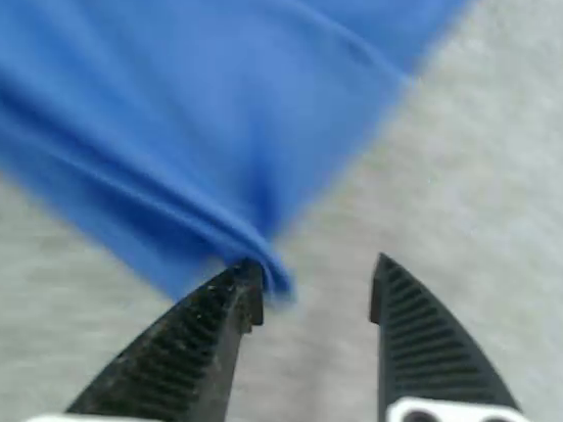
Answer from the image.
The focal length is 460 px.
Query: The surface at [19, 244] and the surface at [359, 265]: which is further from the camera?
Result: the surface at [359, 265]
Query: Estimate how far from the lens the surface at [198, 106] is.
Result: about 131 mm
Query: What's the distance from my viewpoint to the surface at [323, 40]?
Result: about 146 mm
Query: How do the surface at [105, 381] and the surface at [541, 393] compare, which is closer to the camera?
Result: the surface at [105, 381]
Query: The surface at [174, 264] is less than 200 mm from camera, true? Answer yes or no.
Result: yes
